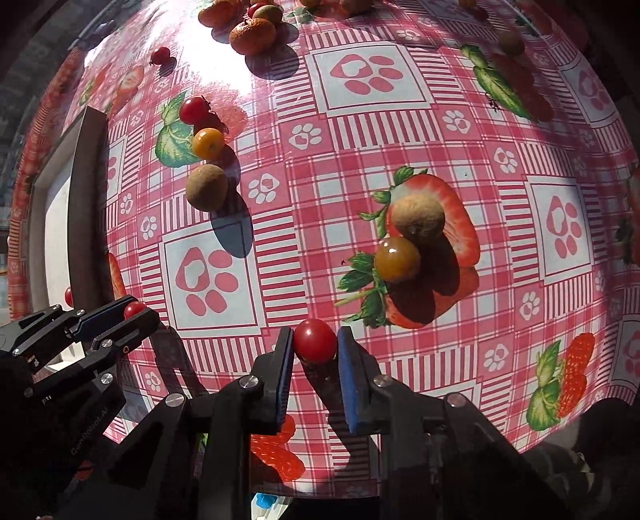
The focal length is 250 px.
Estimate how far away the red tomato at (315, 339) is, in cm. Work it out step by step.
True size: about 2.1 cm
Edges: (315, 319), (315, 363)
Apparent size = 363 - 319 = 44 px
Depth = focal length * true size / apparent size = 250 * 2.1 / 44 = 11.9 cm
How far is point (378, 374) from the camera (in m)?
0.083
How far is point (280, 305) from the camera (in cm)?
13.7
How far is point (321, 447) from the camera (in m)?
0.135
